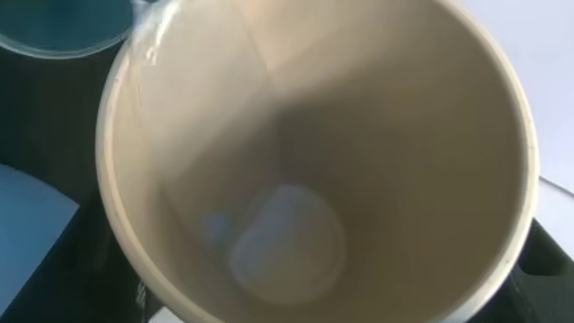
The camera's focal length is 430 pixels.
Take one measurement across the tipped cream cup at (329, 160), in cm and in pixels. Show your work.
True size ≈ 7.4 cm
Opposite edges: (97, 160), (536, 160)
Size in pixels = 536 − 97 = 439 px
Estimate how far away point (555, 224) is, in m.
0.27
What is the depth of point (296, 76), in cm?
11.5
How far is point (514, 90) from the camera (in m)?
0.08
